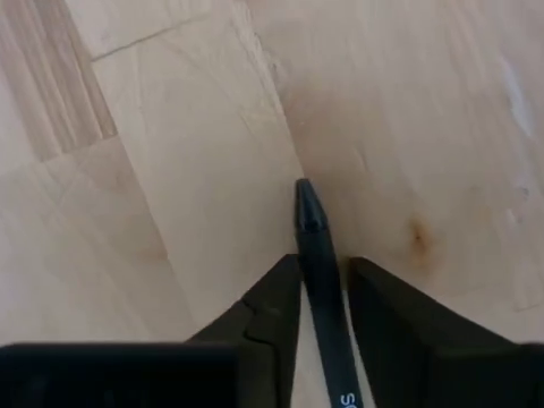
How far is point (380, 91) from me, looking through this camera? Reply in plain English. From where the picture was taken, point (380, 91) is about 3in away.
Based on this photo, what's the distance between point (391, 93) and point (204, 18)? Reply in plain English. Point (391, 93) and point (204, 18) sit about 2in from each other.
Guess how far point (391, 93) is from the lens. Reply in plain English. The camera is separated from point (391, 93) by 3in.
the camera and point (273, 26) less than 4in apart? yes
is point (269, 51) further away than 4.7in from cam no
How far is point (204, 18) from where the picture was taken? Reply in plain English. The z-distance from the camera to point (204, 18) is 3in.
